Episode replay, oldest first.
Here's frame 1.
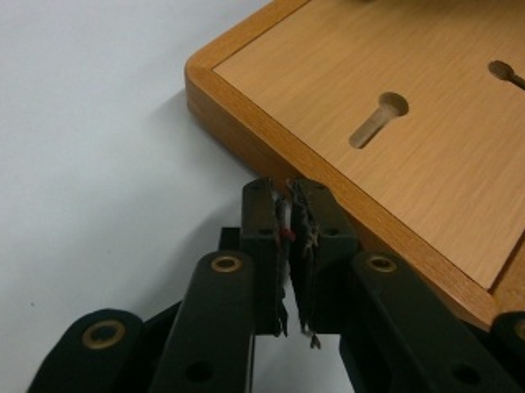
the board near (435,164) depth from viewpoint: 11.0 cm
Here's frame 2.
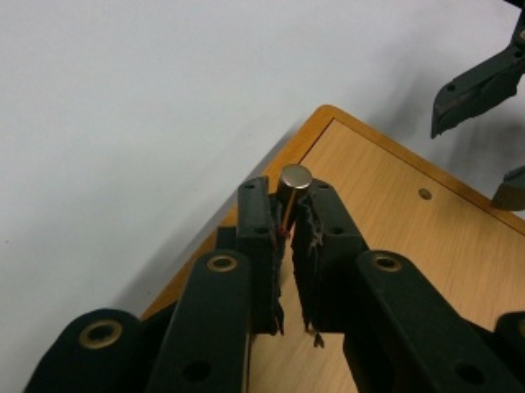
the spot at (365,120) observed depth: 20.1 cm
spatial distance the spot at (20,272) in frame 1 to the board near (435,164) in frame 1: 13.0 cm
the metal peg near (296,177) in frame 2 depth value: 8.7 cm
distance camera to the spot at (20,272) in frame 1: 10.5 cm
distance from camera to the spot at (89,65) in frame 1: 14.1 cm
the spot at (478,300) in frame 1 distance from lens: 9.2 cm
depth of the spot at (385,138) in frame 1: 11.2 cm
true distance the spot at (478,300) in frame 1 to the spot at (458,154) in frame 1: 4.5 cm
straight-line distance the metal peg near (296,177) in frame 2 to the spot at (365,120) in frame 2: 13.0 cm
